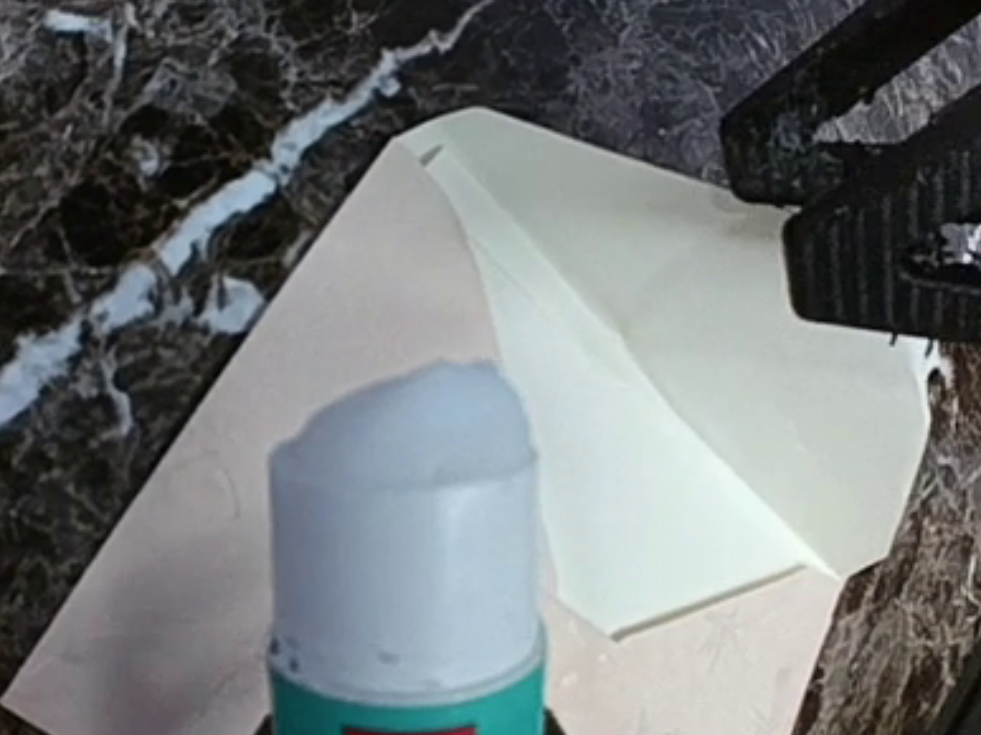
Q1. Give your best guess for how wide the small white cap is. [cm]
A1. Approx. 2.0 centimetres.

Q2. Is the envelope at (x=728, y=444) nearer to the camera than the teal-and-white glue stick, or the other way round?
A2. The teal-and-white glue stick.

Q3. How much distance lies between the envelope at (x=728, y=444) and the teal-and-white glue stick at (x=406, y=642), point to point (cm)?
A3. Approx. 13.7 centimetres.

